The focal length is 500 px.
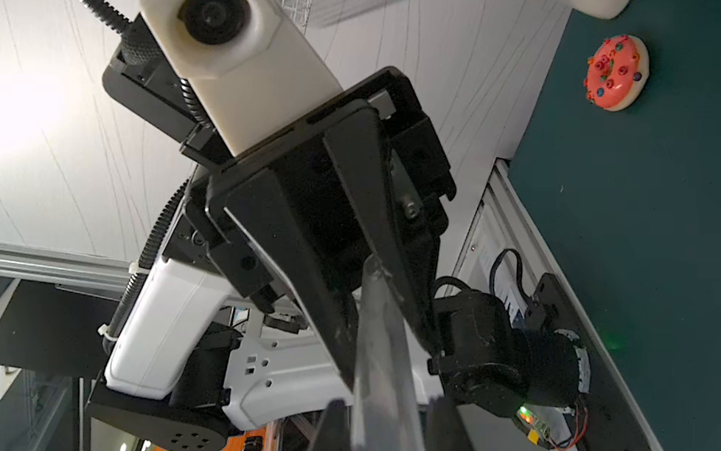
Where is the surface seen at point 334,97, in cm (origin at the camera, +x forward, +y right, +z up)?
(18.7, -0.9, 4.7)

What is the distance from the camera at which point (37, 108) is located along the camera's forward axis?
2.137 ft

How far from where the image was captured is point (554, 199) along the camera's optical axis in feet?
1.829

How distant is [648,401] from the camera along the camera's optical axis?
0.401 m

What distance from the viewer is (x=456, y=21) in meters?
0.590

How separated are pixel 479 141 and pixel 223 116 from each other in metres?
0.549

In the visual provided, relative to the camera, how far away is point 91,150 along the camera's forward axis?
68.7 centimetres

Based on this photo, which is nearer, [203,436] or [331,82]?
[331,82]

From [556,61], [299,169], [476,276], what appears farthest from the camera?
[476,276]

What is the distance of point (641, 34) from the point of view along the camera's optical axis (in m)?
0.442

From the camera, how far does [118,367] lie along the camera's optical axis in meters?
0.424

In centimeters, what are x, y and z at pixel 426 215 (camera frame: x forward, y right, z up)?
(21.5, 2.9, 0.5)

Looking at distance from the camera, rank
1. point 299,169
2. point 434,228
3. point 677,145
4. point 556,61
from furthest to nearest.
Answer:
point 556,61
point 677,145
point 434,228
point 299,169

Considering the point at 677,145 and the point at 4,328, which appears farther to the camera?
the point at 4,328

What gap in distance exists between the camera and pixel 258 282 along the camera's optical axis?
228 mm

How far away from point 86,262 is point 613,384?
0.726 m

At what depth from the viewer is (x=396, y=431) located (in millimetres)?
86

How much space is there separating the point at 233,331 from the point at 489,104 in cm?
42.2

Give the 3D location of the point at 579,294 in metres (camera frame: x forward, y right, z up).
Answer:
(0.497, 0.218, -0.060)

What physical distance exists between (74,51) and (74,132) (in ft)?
0.352

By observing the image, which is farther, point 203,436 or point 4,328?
point 4,328

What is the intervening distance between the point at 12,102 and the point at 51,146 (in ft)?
0.221

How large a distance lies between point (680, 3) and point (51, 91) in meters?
0.717
